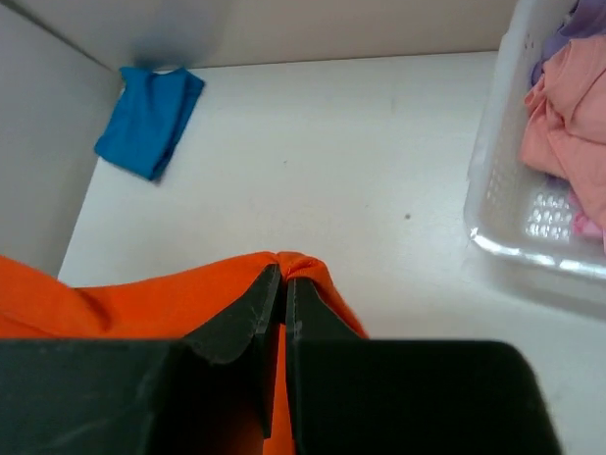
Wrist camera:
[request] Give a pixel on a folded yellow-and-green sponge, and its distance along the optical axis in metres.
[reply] I can't find the folded yellow-and-green sponge in this picture.
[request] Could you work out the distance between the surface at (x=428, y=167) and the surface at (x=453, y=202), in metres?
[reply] 0.056m
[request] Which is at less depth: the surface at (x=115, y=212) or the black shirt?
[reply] I don't see a black shirt.
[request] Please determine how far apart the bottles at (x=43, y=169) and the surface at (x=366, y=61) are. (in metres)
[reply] I can't spot any bottles.
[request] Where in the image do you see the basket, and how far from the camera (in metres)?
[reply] (x=498, y=204), 0.366m
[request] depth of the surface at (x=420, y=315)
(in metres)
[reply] 0.429m
